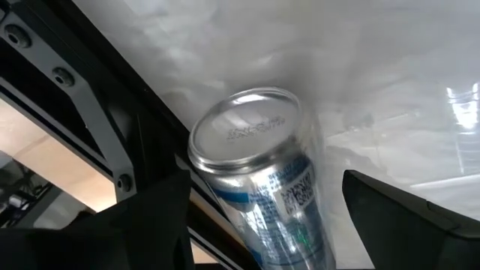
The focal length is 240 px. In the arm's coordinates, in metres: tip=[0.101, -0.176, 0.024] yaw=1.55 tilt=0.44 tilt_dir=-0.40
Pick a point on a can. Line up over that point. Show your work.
Can: pixel (250, 141)
Going straight down, the gripper lands at: (264, 179)
Gap right in the picture ~ -0.007 m
Gap up in the picture ~ 0.028 m
Picture right, in the arm's axes = (cos(yaw), sin(yaw)) = (cos(1.55), sin(1.55)) = (0.021, 1.000)
Picture up, in the arm's axes = (-sin(yaw), cos(yaw)) = (-1.000, 0.021)
Move = gap right * picture right + gap up * picture up = -0.007 * (0.021, 1.000) + 0.028 * (-1.000, 0.021) = (-0.028, -0.006) m
Target = tip + move = (0.101, -0.176) + (-0.028, -0.006) = (0.073, -0.182) m
Length of the move = sqrt((-0.028)**2 + (-0.006)**2) = 0.029 m
Lined up before moving (within 0.02 m)? 0.029 >= 0.02, so no
